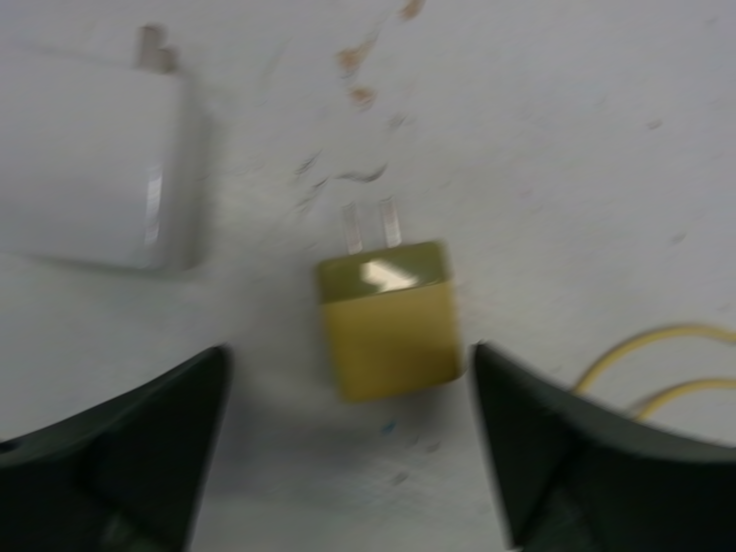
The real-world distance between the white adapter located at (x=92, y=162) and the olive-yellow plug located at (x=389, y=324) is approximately 9.5 cm.
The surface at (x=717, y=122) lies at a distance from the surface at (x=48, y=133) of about 23.4 cm.
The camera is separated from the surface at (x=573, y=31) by 17.0 cm.
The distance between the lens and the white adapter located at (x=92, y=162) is 12.2 cm.
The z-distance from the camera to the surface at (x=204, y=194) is 15.3 cm.
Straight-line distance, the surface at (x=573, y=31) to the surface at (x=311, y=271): 13.6 cm.
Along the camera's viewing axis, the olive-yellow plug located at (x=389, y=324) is 13.4 cm out.
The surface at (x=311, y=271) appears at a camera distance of 15.8 cm.
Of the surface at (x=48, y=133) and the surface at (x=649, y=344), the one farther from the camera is the surface at (x=649, y=344).
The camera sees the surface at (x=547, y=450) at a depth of 8.8 cm.
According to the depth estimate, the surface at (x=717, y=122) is 17.8 cm from the camera.
